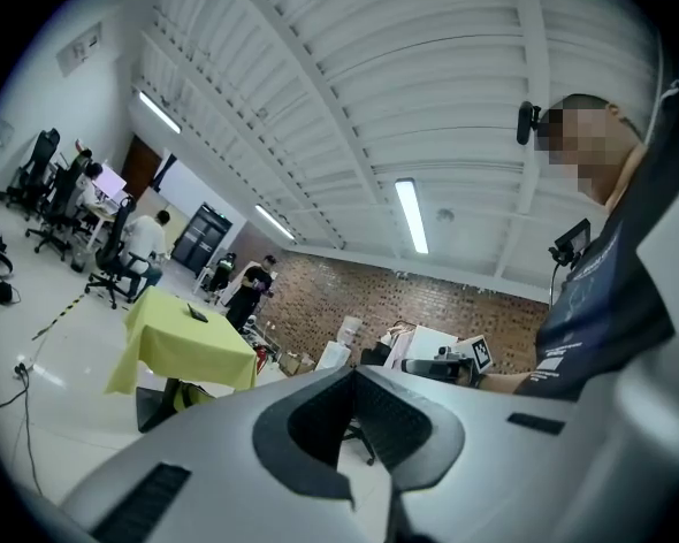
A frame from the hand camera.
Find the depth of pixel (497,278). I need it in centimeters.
Somewhere near 207.6cm.
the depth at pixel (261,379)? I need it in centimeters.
Somewhere near 197.3cm.
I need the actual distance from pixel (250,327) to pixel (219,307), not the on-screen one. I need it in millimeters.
Estimated: 1108mm.
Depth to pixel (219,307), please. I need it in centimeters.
The depth is 427.7cm.
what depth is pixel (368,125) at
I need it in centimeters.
Approximately 150.2cm.
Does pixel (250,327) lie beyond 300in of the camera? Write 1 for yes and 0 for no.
0
